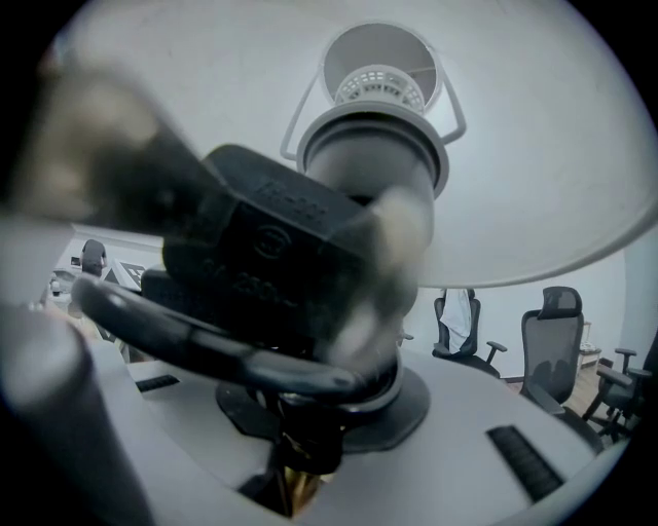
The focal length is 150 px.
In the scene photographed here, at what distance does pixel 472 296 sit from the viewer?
121.9 centimetres

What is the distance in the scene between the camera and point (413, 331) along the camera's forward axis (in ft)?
4.834

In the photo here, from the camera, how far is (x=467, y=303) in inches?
47.59

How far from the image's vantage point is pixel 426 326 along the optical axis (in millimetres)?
1412
